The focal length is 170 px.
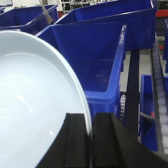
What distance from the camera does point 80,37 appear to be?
777 mm

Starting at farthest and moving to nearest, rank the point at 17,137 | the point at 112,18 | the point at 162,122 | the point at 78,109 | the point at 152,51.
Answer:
the point at 152,51 → the point at 112,18 → the point at 162,122 → the point at 17,137 → the point at 78,109

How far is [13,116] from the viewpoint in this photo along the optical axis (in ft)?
0.548

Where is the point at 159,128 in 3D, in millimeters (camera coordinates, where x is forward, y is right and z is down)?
(471, 205, 121)

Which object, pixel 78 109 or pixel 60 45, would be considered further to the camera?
pixel 60 45

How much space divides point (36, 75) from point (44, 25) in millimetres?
945

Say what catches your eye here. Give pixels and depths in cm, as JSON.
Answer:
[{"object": "plate", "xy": [22, 115], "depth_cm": 16.4}]

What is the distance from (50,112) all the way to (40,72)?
0.038m

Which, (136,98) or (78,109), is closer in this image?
(78,109)

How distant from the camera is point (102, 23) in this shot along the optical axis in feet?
2.347

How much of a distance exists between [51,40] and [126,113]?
1.652 feet

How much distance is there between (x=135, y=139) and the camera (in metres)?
0.083

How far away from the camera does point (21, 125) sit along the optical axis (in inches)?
6.44

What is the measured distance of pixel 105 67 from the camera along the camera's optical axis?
0.736 meters

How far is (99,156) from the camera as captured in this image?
0.077 meters

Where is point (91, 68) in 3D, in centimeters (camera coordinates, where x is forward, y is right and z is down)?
(75.1, 3.1, -7.0)

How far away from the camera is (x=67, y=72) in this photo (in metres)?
0.143

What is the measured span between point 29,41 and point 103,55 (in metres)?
0.659
